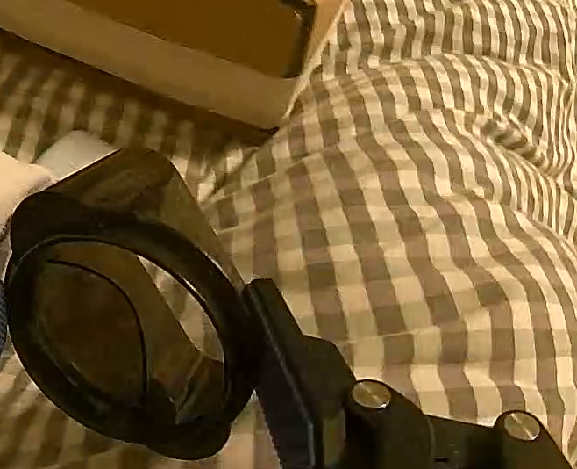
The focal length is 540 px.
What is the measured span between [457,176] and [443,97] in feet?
0.33

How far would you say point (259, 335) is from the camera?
0.10 meters

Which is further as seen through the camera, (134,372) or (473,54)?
(473,54)

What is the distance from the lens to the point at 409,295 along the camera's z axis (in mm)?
176

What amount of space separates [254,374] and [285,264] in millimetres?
90

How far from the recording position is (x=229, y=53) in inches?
10.50

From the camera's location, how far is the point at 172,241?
0.329 feet

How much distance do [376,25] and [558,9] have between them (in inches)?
8.11

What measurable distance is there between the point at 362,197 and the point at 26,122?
0.20 meters

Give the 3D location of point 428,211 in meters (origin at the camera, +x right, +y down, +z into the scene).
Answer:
(0.056, -0.008, 0.212)

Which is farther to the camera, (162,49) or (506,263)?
(162,49)

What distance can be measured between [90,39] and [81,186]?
21.8 centimetres

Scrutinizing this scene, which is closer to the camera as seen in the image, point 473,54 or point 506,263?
point 506,263

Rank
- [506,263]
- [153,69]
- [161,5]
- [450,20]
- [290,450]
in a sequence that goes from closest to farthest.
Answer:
1. [290,450]
2. [506,263]
3. [161,5]
4. [153,69]
5. [450,20]

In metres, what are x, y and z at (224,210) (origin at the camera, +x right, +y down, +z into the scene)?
(-0.030, -0.011, 0.253)

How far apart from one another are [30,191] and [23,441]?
5.09 inches

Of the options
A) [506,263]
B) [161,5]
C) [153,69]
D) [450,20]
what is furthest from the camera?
[450,20]

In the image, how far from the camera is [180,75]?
289 mm

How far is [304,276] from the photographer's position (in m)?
0.19

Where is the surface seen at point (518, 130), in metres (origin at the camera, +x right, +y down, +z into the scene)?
(0.161, -0.062, 0.343)

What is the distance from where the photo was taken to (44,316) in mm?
106

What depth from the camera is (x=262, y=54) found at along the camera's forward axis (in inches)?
10.37

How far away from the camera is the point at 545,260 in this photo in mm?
197
